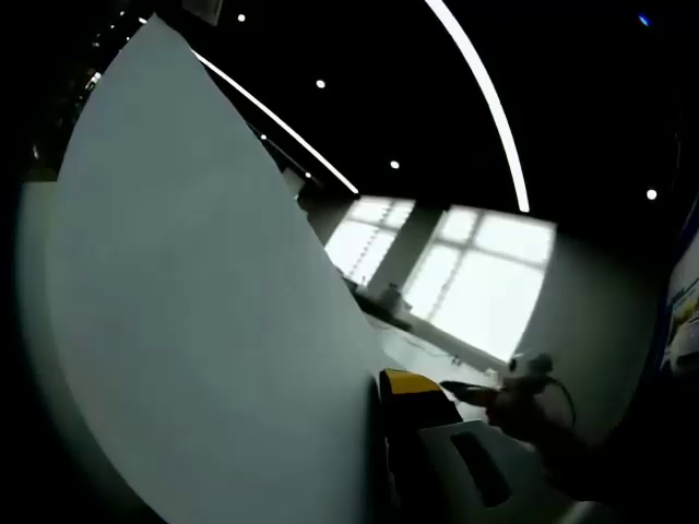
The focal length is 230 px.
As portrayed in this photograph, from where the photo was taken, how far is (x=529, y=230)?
91.64 inches

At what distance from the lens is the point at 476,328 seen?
223.4 cm

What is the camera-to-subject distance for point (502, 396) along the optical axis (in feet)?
0.881

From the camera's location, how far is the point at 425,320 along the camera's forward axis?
2.676 meters

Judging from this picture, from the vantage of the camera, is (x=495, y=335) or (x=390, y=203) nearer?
(x=495, y=335)

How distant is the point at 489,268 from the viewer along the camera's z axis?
2475 mm

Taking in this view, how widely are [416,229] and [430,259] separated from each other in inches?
25.41

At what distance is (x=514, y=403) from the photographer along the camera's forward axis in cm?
25.4

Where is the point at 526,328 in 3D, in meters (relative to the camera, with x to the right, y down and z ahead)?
(1.605, 0.659, 1.869)

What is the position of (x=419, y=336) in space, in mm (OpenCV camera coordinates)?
(612, 878, 2604)

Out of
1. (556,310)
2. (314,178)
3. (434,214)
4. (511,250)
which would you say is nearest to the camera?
(556,310)

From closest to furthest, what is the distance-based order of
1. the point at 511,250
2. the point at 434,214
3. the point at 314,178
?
the point at 511,250 < the point at 434,214 < the point at 314,178

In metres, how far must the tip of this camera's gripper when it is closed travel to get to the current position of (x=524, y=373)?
0.319

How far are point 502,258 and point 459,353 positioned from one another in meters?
1.217

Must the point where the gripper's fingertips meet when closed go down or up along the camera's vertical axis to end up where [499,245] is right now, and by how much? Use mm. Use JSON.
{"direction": "up", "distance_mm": 272}

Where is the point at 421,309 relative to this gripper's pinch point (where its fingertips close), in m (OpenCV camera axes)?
(0.658, 0.529, 2.668)

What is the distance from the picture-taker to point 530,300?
1975 mm

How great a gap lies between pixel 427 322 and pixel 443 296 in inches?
14.74

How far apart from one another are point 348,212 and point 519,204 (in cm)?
360.6

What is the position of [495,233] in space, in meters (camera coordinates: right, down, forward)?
(1.631, -0.385, 2.635)

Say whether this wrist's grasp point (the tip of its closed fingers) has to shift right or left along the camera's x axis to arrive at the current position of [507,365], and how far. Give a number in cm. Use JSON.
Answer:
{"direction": "right", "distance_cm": 137.3}

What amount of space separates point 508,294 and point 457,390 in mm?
2319

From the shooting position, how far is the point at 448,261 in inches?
113.80

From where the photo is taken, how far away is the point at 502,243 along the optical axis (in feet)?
8.209

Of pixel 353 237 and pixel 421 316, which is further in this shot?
pixel 353 237

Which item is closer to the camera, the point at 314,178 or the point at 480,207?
the point at 480,207

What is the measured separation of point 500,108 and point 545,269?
68.12 inches
